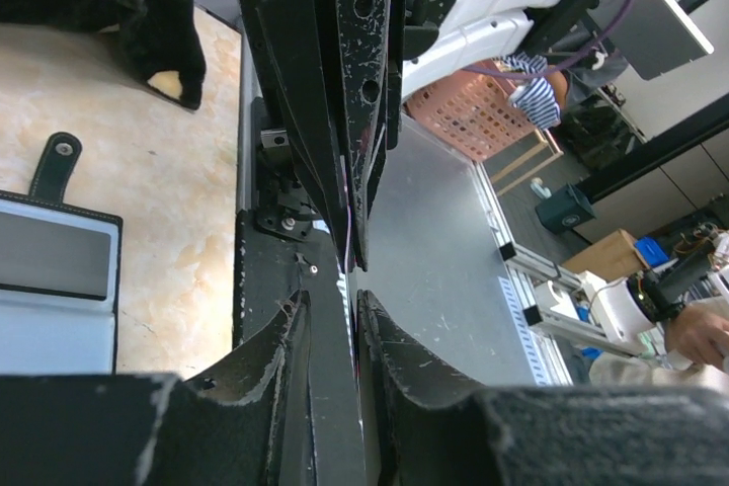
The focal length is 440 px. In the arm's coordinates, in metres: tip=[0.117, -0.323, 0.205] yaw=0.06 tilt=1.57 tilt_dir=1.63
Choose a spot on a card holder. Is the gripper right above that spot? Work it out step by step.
Card holder: pixel (13, 309)
Spot straight below the gripper: (152, 442)
Gap right in the image ≈ -0.102 m
Gap up in the image ≈ 0.052 m
Image right, in the arm's axes = (cos(yaw), sin(yaw)) = (cos(0.06), sin(0.06)) = (0.998, 0.060)
Image up, in the arm's axes = (-sin(yaw), cos(yaw)) = (-0.060, 0.998)
Move = gap right × image right + gap up × image up = -0.102 × (0.998, 0.060) + 0.052 × (-0.060, 0.998) = (-0.105, 0.046) m
Goal = tip + move = (0.117, -0.323) + (-0.105, 0.046) = (0.012, -0.277) m
Length of the move = √((-0.105)² + 0.046²) = 0.115 m
Lined up (within 0.02 m)? 0.115 ≥ 0.02, so no
